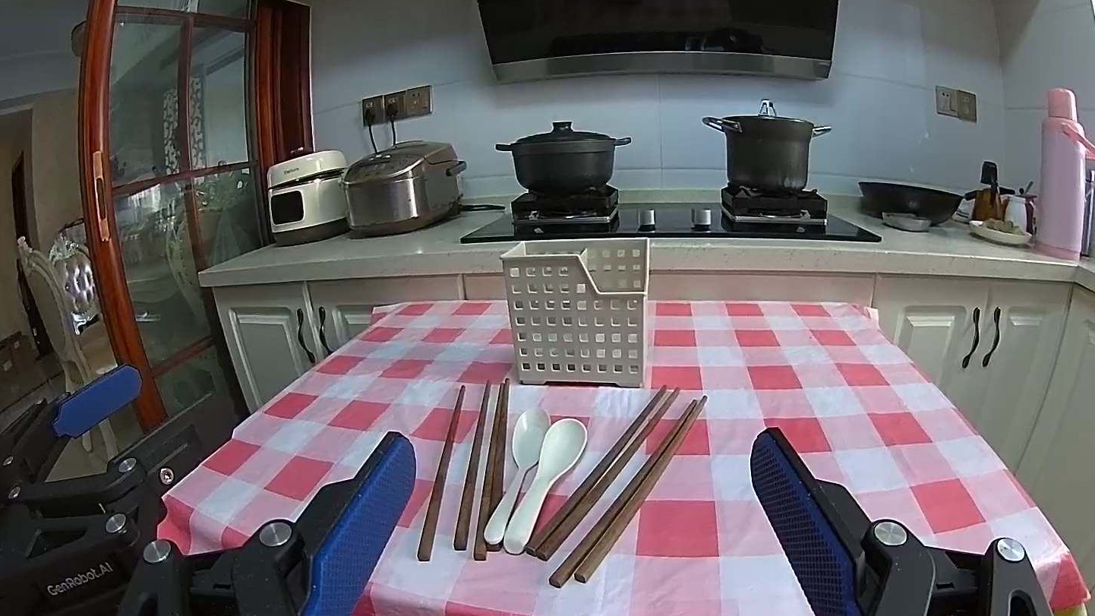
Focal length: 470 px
Which side of the image, right or left, is nearer to the rice cooker? left
Which way, right or left, should the rice cooker be pushed, as seen from the camera, to bring it to the middle of the picture? right
